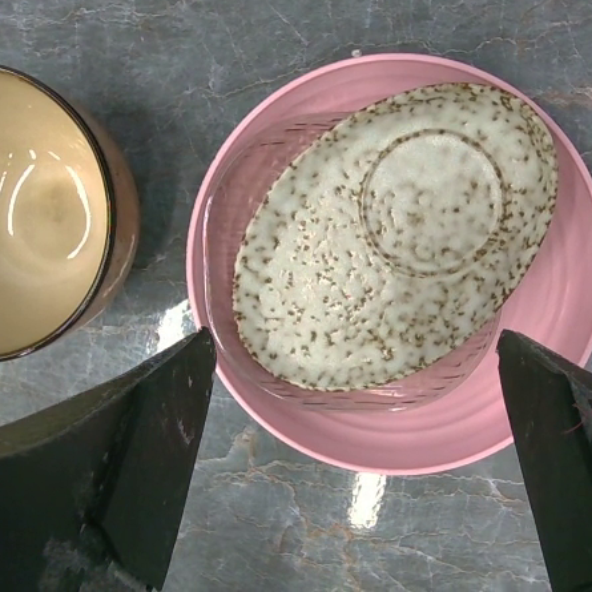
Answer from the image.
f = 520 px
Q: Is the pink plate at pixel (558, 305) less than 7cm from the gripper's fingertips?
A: No
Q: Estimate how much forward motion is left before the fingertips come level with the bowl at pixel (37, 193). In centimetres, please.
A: 13.2cm
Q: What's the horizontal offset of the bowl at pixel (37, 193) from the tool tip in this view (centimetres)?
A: Left 17.0cm
